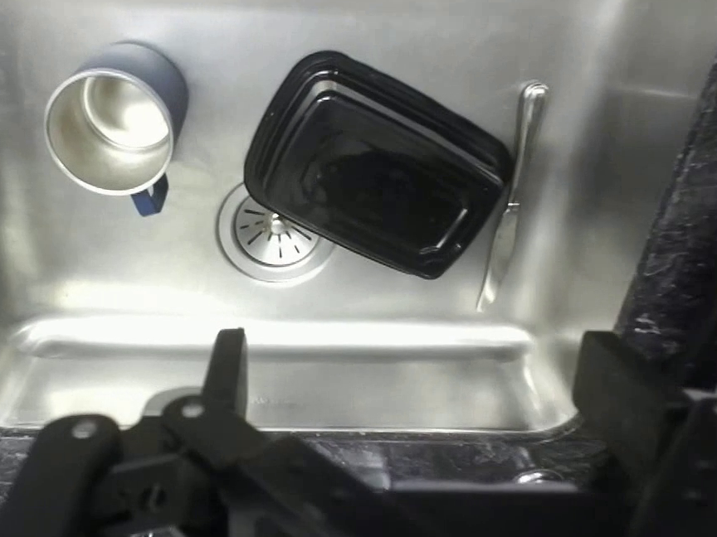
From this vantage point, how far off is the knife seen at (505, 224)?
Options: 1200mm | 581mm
581mm
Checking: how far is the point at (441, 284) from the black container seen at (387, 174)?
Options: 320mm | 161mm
161mm
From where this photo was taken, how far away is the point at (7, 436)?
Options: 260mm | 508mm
508mm
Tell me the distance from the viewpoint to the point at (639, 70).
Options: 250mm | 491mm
491mm
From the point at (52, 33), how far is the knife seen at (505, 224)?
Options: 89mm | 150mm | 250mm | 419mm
419mm
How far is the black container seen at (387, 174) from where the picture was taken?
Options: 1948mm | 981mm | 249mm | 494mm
494mm
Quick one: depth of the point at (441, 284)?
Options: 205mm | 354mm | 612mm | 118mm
612mm
